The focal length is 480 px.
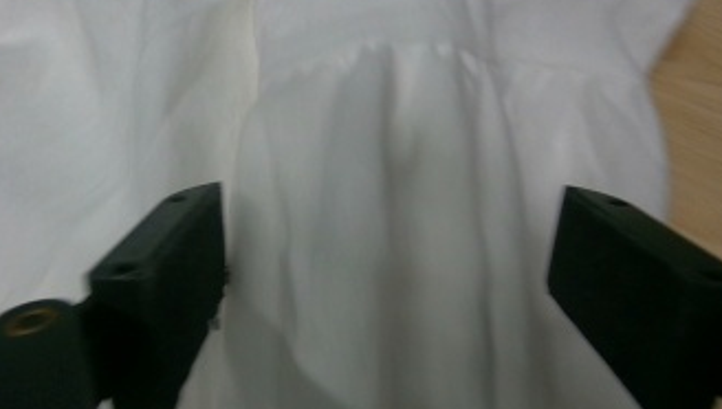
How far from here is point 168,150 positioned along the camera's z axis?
0.524ft

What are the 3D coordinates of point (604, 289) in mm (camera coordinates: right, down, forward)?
(42, 15, 85)

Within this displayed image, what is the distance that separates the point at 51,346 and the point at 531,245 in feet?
0.381

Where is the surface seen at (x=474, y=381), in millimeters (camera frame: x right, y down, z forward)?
(26, 41, 111)

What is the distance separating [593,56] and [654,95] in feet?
0.085

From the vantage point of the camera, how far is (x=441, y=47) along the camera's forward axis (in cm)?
17.3

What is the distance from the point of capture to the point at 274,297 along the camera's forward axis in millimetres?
122

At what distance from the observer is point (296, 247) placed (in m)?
0.129

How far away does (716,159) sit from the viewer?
15.2cm

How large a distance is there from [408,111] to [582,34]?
7.7cm

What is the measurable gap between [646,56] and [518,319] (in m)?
0.115

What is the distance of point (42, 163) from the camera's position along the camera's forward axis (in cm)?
16.4

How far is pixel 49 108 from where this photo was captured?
0.173m

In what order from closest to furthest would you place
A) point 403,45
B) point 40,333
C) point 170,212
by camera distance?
point 40,333 → point 170,212 → point 403,45

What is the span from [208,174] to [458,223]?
0.083 meters

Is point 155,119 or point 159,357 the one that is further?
point 155,119

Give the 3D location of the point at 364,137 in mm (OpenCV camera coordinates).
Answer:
(1, -21, 149)

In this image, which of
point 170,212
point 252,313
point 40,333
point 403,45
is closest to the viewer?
point 40,333

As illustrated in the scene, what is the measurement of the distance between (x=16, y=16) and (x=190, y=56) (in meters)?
0.084

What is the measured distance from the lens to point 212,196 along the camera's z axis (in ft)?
0.330

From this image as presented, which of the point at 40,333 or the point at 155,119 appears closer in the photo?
the point at 40,333

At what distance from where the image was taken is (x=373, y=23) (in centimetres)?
17.6

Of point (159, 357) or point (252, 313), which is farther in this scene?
point (252, 313)
